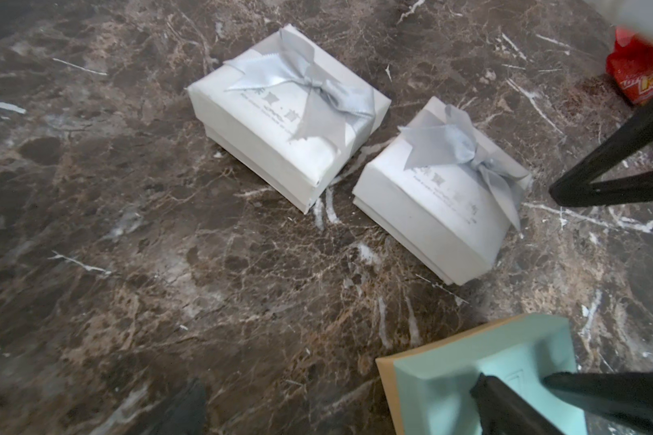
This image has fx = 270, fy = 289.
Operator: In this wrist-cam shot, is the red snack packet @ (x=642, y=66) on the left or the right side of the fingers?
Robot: right
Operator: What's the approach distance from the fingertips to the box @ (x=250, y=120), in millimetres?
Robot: 70 millimetres
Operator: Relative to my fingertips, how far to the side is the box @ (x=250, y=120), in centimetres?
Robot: 4.1 centimetres to the left
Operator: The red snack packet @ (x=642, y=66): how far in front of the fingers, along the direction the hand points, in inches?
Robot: 10.5 inches
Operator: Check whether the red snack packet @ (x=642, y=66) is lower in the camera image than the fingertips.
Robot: no
